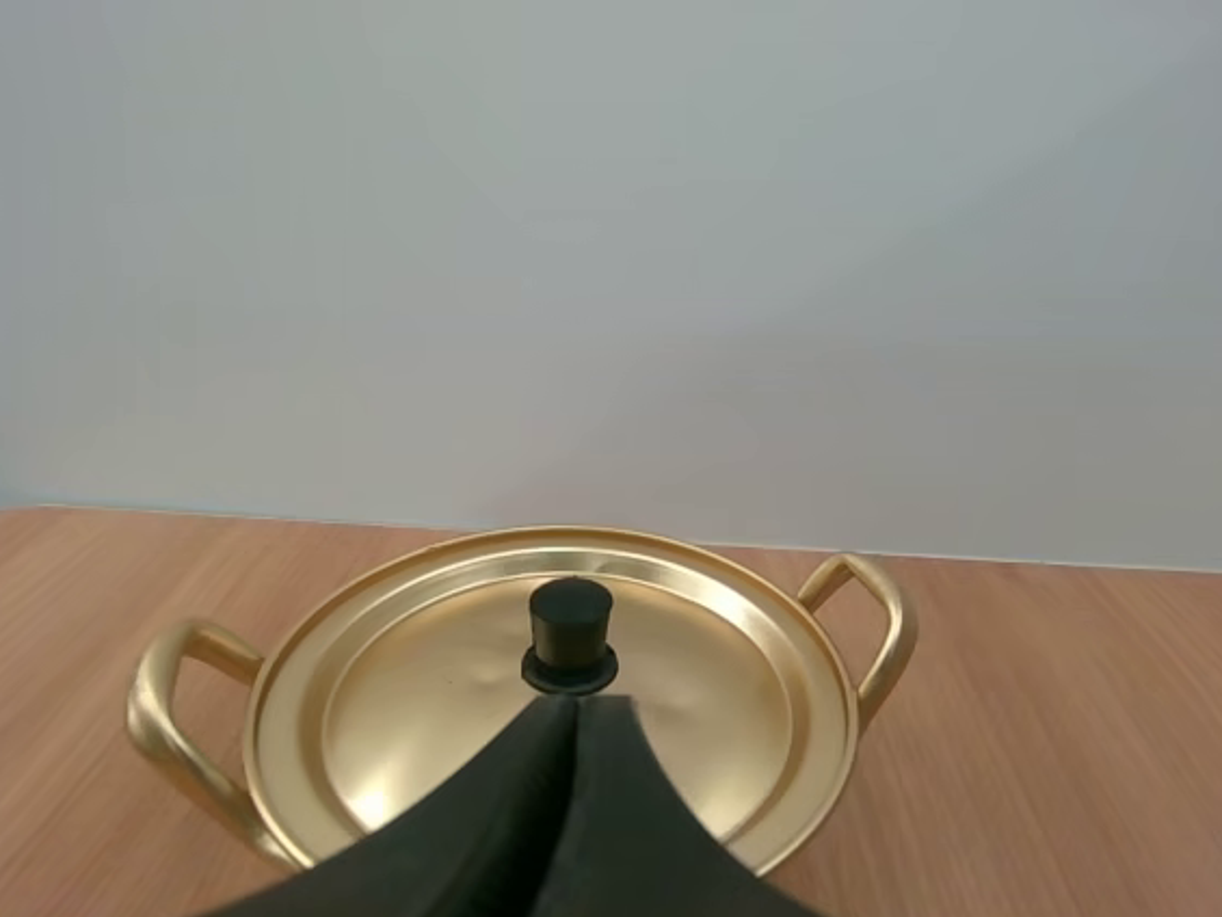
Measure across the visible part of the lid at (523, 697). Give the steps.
Real size: about 16.6 cm
Opposite edges: (256, 693), (855, 702)
Apparent size = sqrt((855 - 256)^2 + (702 - 693)^2) = 599 px
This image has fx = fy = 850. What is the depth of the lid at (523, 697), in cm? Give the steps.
Depth = focal length * real size / apparent size = 850 * 16.6 / 599 = 23.6 cm
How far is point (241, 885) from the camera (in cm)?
25.5
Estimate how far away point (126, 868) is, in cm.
25.8
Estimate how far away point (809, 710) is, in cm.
24.0
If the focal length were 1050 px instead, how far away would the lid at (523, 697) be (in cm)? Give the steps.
Depth = focal length * real size / apparent size = 1050 * 16.6 / 599 = 29.1 cm
